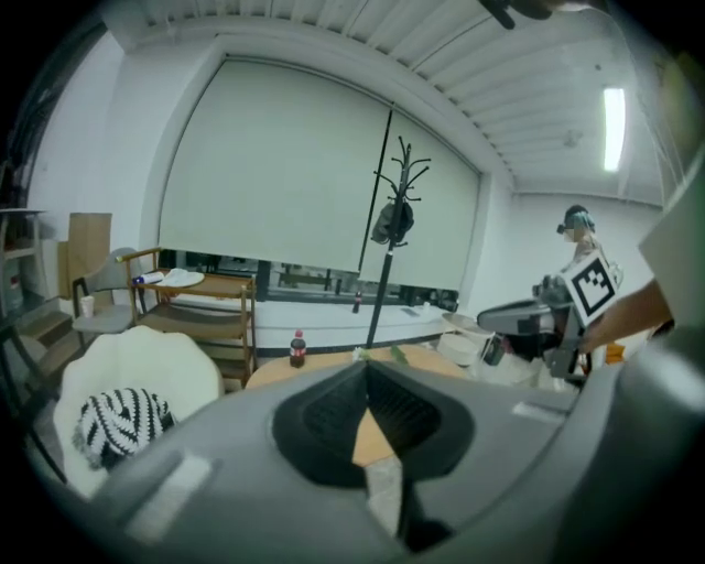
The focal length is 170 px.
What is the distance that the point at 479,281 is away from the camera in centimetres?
214.5

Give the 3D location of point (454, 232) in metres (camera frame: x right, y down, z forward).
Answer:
(1.233, -0.577, 1.960)

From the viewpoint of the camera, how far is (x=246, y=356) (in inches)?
28.44

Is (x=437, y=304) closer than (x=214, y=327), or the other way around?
(x=214, y=327)

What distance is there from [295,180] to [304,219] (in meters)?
0.318

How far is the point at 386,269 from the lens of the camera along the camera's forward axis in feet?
3.451

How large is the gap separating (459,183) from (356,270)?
6.017 ft

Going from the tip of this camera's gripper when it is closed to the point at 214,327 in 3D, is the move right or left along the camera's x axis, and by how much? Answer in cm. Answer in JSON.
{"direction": "left", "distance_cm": 76.9}

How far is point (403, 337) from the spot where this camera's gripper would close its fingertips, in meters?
1.756

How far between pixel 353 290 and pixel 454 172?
6.558 feet

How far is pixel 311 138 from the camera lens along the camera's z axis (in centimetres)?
107.2

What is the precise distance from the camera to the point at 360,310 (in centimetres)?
160.6

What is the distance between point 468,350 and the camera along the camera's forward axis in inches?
58.06

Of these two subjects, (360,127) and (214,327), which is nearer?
(214,327)

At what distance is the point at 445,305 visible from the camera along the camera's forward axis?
2.112 m

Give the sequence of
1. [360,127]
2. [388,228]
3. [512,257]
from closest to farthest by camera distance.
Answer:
1. [388,228]
2. [360,127]
3. [512,257]

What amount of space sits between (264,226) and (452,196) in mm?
2100

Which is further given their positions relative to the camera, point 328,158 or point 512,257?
point 512,257

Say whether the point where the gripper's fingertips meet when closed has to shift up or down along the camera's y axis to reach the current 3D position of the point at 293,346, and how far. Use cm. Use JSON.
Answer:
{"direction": "down", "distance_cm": 21.2}

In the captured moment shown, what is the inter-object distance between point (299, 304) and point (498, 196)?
10.411 feet

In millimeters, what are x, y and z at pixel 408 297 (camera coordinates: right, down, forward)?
(587, 253, 1959)

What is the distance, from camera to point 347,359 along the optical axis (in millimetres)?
727

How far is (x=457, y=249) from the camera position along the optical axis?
6.756ft

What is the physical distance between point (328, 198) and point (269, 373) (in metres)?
1.246

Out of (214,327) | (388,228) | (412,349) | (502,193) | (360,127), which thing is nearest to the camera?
(214,327)

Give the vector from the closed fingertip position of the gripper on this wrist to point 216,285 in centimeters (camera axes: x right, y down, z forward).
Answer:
(-71.3, -1.0, 55.9)

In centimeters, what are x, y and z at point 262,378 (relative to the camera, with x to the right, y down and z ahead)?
(-35.1, 36.7, 49.7)
